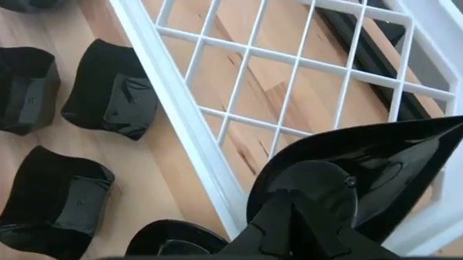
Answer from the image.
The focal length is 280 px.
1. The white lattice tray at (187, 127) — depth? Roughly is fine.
roughly 121 millimetres
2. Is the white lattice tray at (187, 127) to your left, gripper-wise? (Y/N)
Y
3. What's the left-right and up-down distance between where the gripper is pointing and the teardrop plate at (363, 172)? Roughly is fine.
right by 28 millimetres, up by 12 millimetres
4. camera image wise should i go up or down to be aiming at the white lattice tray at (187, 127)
up
